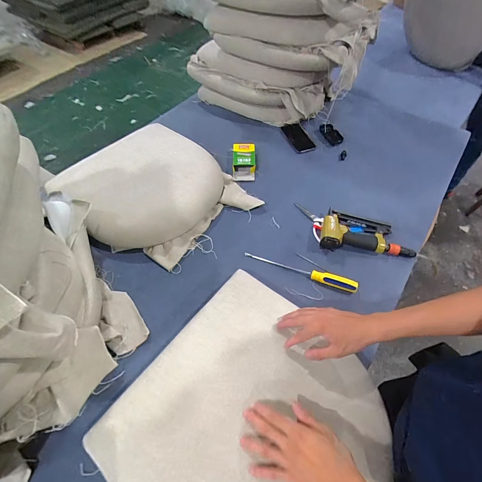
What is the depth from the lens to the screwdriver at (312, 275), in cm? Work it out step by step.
Edge pixels: (245, 255), (358, 288)
Actual size parallel to the image plane ≈ 30.8 cm
Apparent size = sqrt((358 - 245)^2 + (288 - 255)^2) = 118 px
Focal length ≈ 280 px
Distance = focal length * actual size / apparent size = 280 * 30.8 / 118 = 73.1 cm
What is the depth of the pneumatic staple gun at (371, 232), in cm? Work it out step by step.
Edge pixels: (319, 235), (416, 253)
Actual size parallel to the image plane ≈ 27.6 cm
Apparent size = sqrt((416 - 319)^2 + (253 - 235)^2) = 99 px
Distance = focal length * actual size / apparent size = 280 * 27.6 / 99 = 78.1 cm
